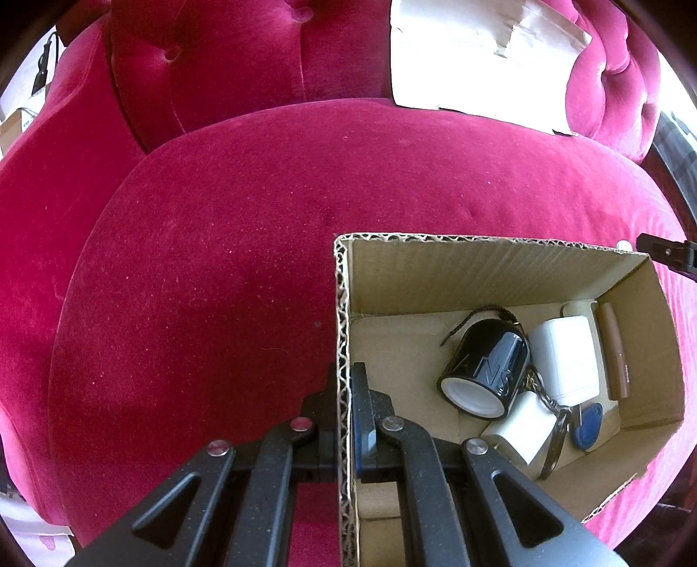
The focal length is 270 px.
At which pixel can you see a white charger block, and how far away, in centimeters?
(567, 360), 10.4 centimeters

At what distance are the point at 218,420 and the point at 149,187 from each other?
10.24 inches

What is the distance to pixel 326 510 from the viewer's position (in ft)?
0.343

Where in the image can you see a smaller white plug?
(519, 430)

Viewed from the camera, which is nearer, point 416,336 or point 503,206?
point 416,336

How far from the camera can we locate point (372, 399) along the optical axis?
0.307ft

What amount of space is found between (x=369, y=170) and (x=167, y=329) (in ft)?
0.634

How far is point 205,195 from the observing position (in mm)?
202

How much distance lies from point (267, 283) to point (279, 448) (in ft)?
0.360

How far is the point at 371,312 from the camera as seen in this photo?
0.144 m

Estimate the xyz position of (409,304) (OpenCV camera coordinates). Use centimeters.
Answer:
(3.4, 0.2, 13.6)

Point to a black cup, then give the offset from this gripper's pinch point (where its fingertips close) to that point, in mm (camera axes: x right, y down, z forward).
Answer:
(488, 371), offset (63, -4, -30)

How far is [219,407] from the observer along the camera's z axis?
0.129 m

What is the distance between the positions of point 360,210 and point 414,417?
13.8cm

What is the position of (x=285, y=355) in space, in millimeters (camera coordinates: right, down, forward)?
(-31, 30, 141)

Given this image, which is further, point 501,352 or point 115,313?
point 115,313

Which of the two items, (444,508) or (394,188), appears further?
(394,188)

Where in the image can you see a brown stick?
[615,354]

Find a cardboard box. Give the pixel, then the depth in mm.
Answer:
[493, 271], 107 mm

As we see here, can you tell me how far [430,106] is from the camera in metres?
0.246

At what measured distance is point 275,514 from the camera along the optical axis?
0.045 m

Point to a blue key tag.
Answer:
(589, 421)

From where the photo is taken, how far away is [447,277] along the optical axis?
0.112 meters
